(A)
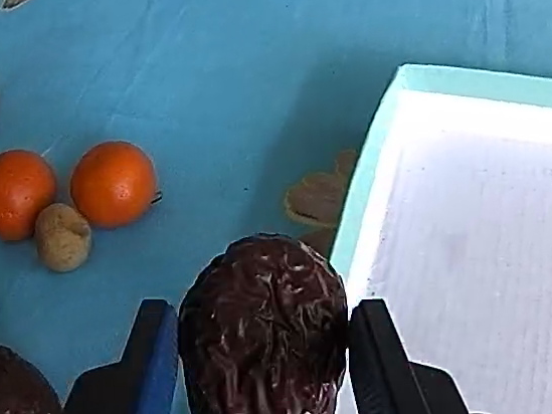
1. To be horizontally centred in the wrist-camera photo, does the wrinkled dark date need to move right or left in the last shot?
right
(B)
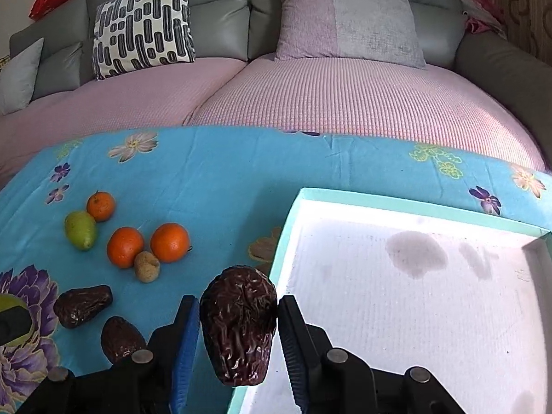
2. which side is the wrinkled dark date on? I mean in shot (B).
left
